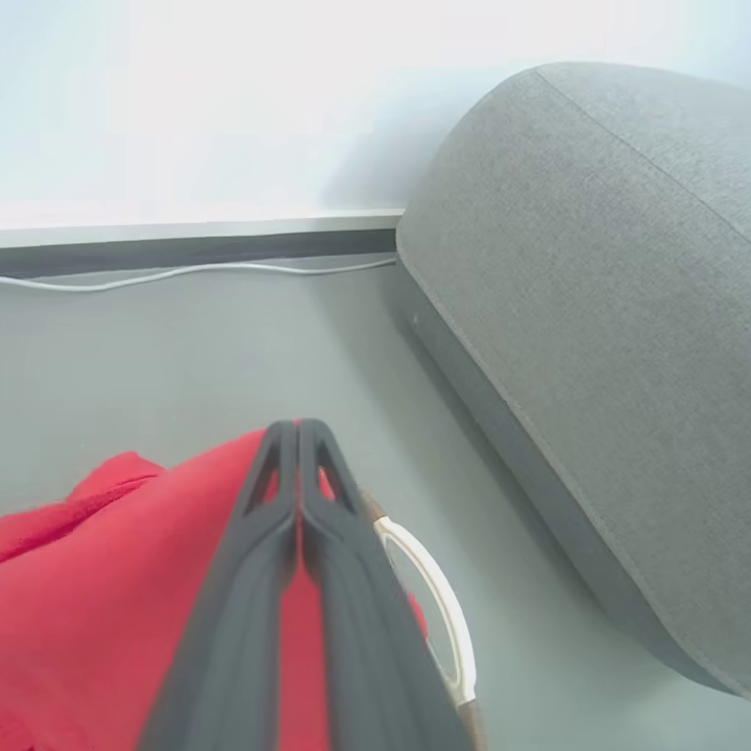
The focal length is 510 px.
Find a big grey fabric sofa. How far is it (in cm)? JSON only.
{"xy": [681, 343], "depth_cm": 35.1}
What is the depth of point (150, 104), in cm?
49.5
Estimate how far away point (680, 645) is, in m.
0.381
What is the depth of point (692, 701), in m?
0.494
